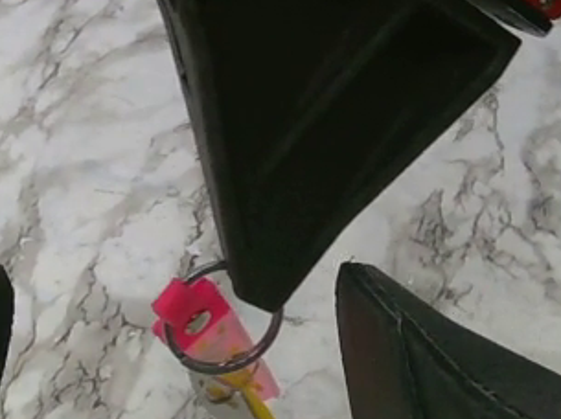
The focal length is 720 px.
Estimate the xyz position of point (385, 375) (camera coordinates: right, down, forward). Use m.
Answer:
(0.016, 0.026, 0.116)

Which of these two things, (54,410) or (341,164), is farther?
(54,410)

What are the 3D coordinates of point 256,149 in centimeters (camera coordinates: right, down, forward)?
(-0.5, -1.2, 14.9)

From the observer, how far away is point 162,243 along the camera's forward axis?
0.366 meters

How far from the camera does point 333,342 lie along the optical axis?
0.322 meters

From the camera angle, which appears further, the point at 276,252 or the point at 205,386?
the point at 205,386

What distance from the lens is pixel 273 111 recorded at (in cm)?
14.6

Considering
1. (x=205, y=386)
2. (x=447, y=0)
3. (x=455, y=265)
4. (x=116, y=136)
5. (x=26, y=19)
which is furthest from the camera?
(x=26, y=19)

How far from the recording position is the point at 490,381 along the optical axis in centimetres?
8.8

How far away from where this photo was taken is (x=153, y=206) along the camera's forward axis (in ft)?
1.260

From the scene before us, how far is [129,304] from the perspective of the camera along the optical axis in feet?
1.113

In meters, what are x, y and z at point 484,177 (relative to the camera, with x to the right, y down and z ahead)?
(0.106, -0.017, 0.390)

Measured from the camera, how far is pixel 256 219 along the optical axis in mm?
157

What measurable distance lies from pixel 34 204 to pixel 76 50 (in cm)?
15.0

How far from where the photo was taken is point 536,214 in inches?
14.62

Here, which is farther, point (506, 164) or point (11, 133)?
point (11, 133)

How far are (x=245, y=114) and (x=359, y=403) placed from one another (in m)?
0.059

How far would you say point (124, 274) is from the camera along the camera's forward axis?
0.352 m

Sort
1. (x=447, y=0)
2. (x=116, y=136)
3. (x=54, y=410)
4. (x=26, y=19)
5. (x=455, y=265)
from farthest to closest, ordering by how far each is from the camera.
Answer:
1. (x=26, y=19)
2. (x=116, y=136)
3. (x=455, y=265)
4. (x=54, y=410)
5. (x=447, y=0)

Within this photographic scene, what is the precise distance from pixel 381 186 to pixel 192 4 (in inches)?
2.27

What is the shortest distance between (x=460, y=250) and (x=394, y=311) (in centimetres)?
25.1

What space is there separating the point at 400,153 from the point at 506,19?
33 mm
